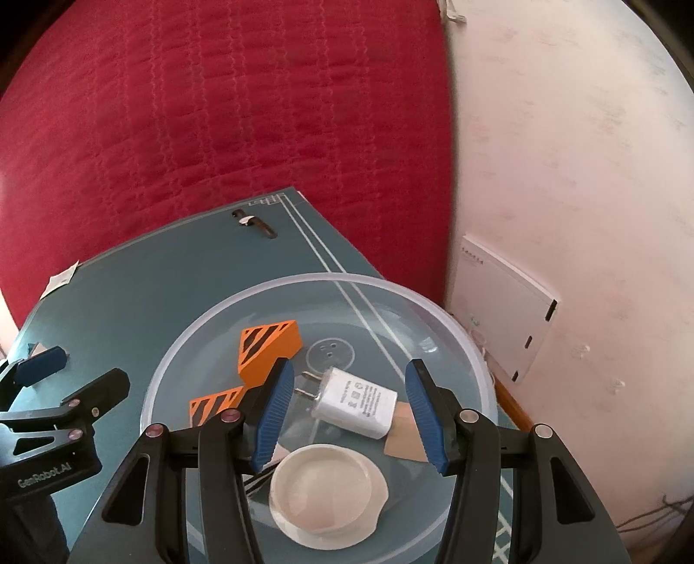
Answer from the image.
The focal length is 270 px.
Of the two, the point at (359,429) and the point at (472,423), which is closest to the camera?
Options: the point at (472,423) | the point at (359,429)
the point at (472,423)
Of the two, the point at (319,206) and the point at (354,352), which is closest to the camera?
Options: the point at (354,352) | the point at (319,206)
the point at (354,352)
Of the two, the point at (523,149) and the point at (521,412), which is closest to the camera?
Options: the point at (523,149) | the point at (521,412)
the point at (523,149)
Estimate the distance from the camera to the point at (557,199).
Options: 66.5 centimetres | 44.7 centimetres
44.7 centimetres
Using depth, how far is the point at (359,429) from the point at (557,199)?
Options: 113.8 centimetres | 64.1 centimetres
64.1 centimetres
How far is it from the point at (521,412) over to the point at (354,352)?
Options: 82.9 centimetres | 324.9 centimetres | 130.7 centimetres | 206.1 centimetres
82.9 centimetres
